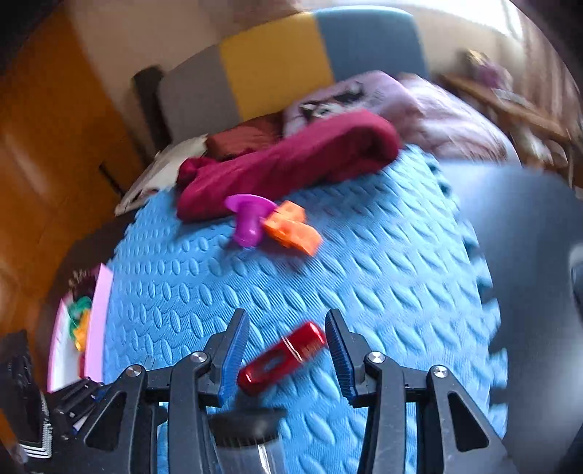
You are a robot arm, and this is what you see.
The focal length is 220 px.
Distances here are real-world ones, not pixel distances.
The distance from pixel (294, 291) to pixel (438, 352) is 133 millimetres.
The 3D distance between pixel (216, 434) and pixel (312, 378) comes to 80 millimetres.
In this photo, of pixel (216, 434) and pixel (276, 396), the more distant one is pixel (276, 396).
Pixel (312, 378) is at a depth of 145 millimetres.
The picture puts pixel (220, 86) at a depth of 663 millimetres.
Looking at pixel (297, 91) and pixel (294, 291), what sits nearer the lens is pixel (294, 291).
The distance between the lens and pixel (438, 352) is 125 millimetres.
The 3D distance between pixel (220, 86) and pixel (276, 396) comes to 954 millimetres.
